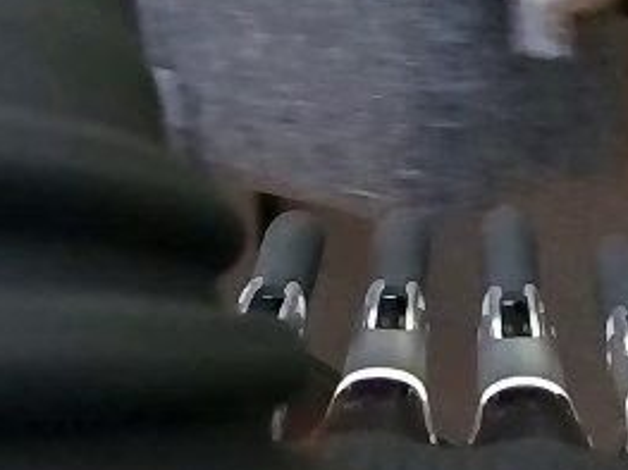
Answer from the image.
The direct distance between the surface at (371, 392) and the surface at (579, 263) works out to 0.590 m.
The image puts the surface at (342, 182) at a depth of 0.307 m.
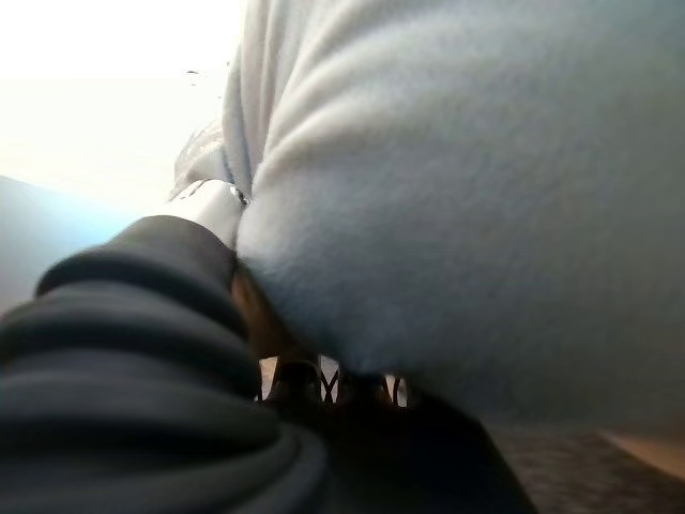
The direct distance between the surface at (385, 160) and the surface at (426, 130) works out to 0.008 m.
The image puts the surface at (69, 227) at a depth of 0.643 m.
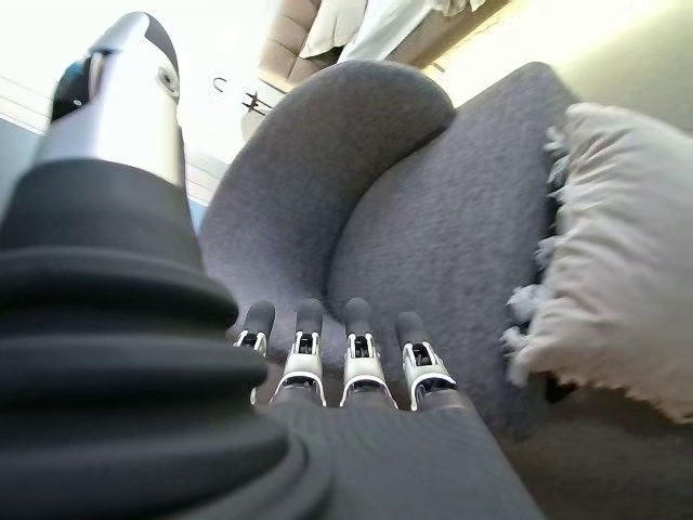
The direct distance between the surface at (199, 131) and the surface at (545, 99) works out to 1.647 m.
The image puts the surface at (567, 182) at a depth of 0.489 m.
